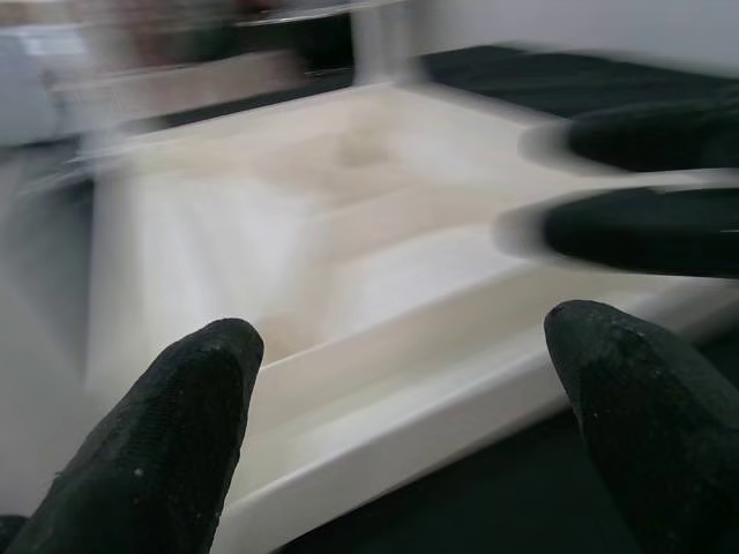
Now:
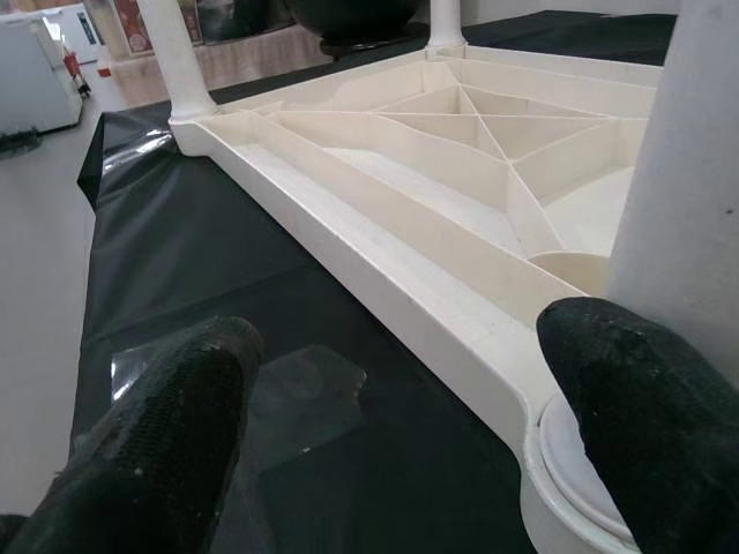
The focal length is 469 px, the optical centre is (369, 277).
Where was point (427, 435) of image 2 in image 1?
hidden
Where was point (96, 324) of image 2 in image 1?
out of view
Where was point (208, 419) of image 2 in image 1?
on the gripper
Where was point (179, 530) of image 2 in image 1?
on the gripper
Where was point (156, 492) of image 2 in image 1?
on the gripper
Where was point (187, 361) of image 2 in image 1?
on the gripper
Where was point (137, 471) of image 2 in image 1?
on the gripper
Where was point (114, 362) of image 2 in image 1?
out of view
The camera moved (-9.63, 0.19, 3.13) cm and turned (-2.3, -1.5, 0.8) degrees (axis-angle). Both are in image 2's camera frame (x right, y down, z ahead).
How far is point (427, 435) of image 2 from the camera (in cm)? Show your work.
In image 1: hidden, so can't triangulate
Depth: about 16.7 cm
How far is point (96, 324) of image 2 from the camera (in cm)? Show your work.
In image 1: out of view, so can't triangulate
Depth: about 25.0 cm
